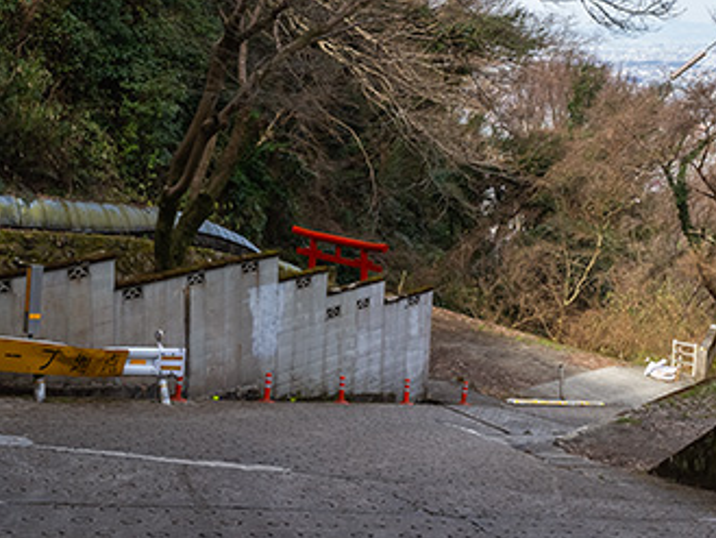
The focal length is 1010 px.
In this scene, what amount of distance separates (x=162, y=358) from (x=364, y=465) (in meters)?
4.99

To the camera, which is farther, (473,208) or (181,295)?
(473,208)

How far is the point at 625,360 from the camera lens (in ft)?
103

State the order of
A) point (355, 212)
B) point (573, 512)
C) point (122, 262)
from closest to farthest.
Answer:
1. point (573, 512)
2. point (122, 262)
3. point (355, 212)

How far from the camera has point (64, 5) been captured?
2181 cm

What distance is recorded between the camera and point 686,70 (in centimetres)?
3643

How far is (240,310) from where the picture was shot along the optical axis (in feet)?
54.5

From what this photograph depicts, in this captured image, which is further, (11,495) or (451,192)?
(451,192)

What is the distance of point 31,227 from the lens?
17939 millimetres

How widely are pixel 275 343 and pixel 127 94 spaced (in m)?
8.68

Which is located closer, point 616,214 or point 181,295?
point 181,295

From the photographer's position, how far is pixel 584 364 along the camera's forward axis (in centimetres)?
2869

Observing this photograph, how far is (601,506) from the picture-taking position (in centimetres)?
842

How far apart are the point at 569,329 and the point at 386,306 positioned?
1391 centimetres

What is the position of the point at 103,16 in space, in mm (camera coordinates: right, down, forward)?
(-5982, -5939, 22913)

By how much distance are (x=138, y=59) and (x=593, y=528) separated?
61.5 ft

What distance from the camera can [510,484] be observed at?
9472mm

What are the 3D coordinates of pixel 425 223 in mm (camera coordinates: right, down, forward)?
(2235, -1570, 34385)

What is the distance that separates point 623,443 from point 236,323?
6.68 metres

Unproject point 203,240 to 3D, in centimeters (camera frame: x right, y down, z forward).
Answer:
(-361, -66, 2327)

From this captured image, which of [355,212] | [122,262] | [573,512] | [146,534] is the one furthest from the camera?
[355,212]

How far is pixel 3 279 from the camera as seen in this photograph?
41.7 ft

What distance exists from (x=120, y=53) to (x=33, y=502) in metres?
18.1
